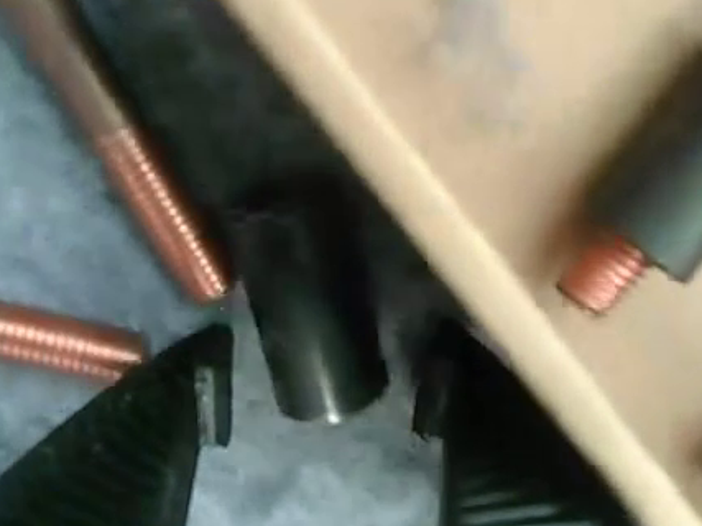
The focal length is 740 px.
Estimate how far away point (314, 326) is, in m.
0.10
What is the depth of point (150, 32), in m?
0.10
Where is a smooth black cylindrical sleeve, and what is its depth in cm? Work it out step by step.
Position in the image: (314, 309)
Endpoints: (279, 183), (346, 418)
Apparent size = √((346 - 279)² + (418 - 183)²) = 244 px
Real size ≈ 3.5 cm
Depth = focal length · real size / apparent size = 740 · 3.5 / 244 = 10.6 cm
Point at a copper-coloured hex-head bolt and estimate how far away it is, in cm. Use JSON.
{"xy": [61, 79], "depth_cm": 10.1}
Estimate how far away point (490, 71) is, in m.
0.11
